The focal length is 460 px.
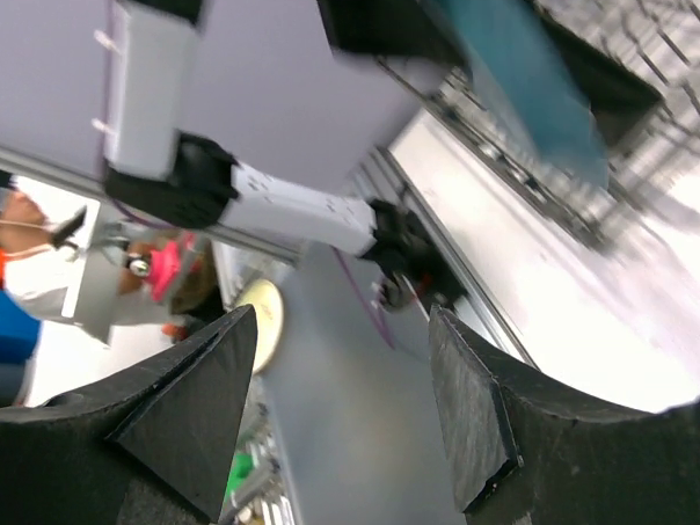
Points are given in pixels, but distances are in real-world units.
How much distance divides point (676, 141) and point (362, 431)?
0.58 metres

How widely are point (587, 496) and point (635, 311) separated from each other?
0.52 meters

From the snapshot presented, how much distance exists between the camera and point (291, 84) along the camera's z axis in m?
0.76

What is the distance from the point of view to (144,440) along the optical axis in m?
0.07

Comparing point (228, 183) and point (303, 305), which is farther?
point (303, 305)

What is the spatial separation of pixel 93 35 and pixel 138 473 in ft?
2.38

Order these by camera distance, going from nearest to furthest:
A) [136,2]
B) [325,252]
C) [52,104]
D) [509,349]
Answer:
[136,2], [509,349], [52,104], [325,252]

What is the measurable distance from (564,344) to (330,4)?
0.46 metres

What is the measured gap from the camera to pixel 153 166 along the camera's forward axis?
44.7 cm

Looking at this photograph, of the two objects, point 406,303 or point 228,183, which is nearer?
point 228,183

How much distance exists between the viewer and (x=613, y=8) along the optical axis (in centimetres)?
60.0

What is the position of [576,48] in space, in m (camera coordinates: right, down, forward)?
(0.194, -0.184, 0.381)

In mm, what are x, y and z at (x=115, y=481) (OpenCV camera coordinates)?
(-34, 31, 65)

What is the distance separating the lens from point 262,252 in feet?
3.16

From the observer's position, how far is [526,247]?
604 millimetres

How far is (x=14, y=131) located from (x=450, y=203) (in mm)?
669

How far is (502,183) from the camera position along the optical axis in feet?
2.18

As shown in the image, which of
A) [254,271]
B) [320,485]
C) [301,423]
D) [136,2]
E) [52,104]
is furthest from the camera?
[254,271]

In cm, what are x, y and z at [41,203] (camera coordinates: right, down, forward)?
(-105.8, -20.3, 155.7)

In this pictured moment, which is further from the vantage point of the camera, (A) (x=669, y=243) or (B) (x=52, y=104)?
(B) (x=52, y=104)

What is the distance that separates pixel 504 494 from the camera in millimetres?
70

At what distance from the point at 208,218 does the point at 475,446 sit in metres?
0.47

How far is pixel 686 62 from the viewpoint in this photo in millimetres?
516
